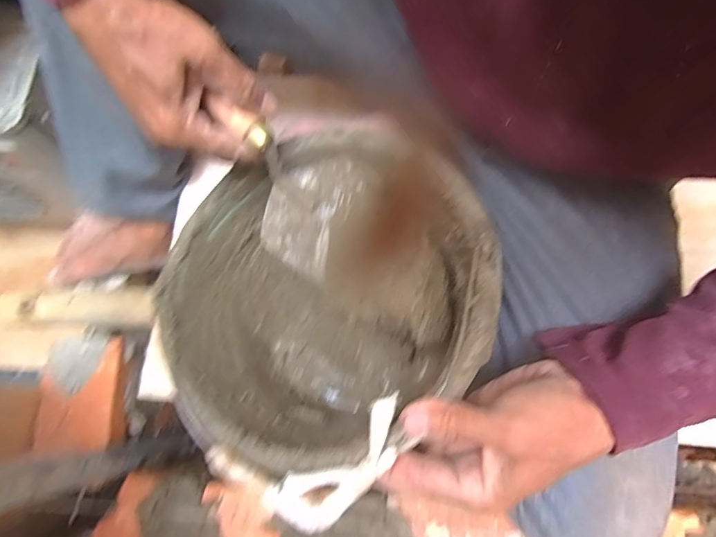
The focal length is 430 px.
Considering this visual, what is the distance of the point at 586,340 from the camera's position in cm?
28.7

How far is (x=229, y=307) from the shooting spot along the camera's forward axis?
0.38m

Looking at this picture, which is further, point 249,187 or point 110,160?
point 110,160

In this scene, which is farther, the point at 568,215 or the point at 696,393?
the point at 568,215

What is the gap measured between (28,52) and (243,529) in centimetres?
95.1

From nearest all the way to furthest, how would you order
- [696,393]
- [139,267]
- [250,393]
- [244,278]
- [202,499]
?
[696,393] < [250,393] < [244,278] < [202,499] < [139,267]

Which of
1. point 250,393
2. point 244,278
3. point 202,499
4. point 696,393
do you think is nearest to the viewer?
point 696,393

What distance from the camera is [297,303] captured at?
430 mm

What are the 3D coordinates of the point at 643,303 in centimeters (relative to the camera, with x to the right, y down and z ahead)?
(22.8, 2.8, 34.2)

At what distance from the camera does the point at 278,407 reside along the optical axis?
34.8cm

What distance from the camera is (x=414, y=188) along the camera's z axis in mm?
336

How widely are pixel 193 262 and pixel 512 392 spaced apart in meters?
0.26

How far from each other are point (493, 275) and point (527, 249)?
0.365 feet

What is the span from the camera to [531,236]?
14.32 inches

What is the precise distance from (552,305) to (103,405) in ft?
1.84

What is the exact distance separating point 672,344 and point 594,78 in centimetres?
15.9

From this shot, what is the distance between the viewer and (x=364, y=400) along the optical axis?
0.41 m

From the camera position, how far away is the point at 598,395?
0.24 metres

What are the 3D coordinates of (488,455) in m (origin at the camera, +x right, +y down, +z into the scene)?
(0.074, 0.106, 0.243)

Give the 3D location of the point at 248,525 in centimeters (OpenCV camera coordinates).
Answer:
(-13.4, 31.4, 52.5)

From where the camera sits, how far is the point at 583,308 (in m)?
0.34

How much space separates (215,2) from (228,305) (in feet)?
0.83

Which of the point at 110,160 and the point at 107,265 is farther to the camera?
the point at 107,265
